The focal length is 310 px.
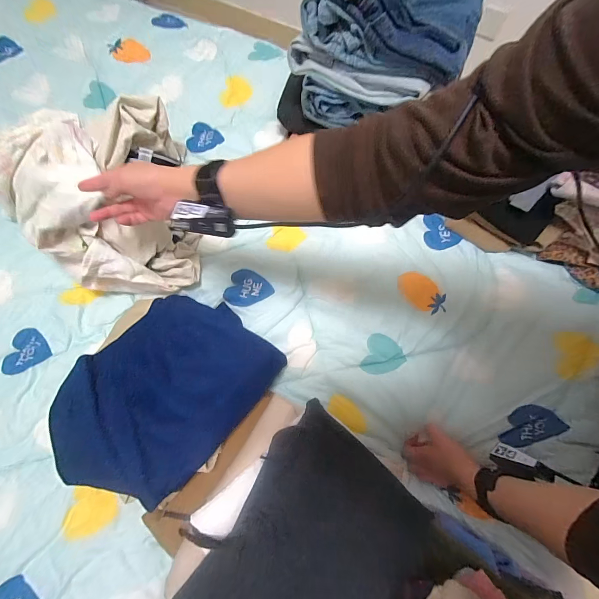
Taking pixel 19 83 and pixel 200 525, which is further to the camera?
pixel 19 83

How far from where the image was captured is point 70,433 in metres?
0.421

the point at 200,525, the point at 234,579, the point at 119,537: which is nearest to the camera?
the point at 234,579

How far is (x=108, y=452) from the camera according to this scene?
1.357 feet

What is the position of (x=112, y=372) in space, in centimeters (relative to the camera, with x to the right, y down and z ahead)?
(-27.7, 10.7, 45.0)

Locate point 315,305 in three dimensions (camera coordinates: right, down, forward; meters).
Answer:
(0.029, 0.011, 0.596)

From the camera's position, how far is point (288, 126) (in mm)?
667

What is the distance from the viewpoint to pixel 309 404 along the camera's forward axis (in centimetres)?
46.7

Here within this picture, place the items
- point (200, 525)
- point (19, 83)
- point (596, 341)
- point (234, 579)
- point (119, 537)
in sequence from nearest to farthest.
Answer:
1. point (234, 579)
2. point (200, 525)
3. point (119, 537)
4. point (596, 341)
5. point (19, 83)

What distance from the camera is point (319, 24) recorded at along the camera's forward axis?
50.5 cm

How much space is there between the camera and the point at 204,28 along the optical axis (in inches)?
31.78

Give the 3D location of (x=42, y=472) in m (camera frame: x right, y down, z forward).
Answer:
(-0.413, 0.277, 0.489)

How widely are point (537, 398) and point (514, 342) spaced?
0.319ft

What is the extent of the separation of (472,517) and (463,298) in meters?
0.364

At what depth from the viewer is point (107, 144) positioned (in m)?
0.511

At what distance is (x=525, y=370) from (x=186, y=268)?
0.620 metres

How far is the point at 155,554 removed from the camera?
465 millimetres

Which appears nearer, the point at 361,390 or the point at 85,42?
the point at 361,390

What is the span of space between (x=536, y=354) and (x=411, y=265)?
265 millimetres

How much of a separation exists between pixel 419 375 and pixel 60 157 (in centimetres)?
69.7

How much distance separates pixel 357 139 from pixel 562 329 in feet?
1.840

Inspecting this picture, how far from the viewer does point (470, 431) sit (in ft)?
1.808

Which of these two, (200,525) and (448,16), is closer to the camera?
(200,525)
